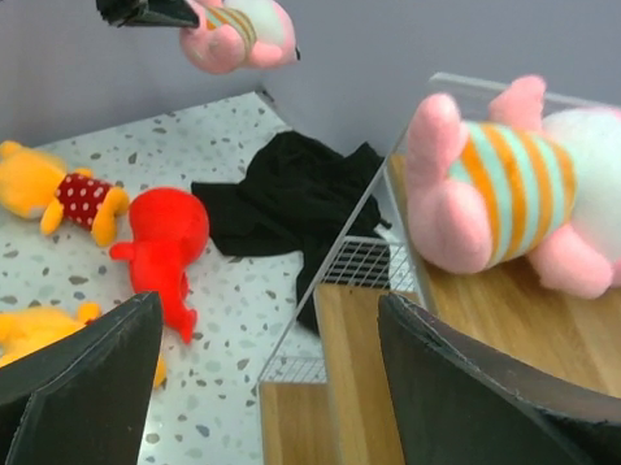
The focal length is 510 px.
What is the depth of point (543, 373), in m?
0.09
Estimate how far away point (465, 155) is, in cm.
27.5
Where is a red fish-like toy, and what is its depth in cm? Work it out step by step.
Position in the image: (168, 218)
Edge pixels: (111, 256), (185, 266)
Apparent span = sqrt((185 - 111)**2 + (266 - 256)**2) = 75 px
True span ~ 10.0 cm
Distance from the camera = focal length * true span / apparent span = 510 * 10.0 / 75 = 68.0 cm
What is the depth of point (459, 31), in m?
0.72
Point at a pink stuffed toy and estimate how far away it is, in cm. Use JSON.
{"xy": [246, 30], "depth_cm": 58.1}
